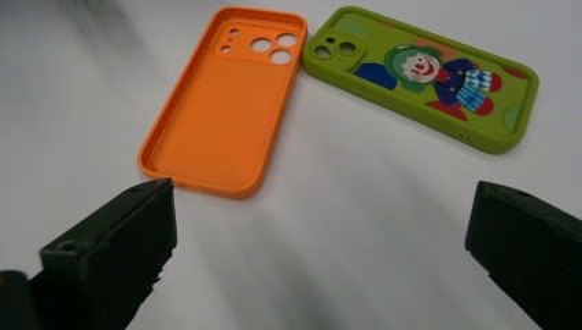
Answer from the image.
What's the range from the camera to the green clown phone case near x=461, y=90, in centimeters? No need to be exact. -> 19 cm.
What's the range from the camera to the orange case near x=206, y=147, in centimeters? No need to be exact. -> 19 cm.
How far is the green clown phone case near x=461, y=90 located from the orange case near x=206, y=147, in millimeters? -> 170 mm.
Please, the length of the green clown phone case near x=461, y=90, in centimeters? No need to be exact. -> 15 cm.
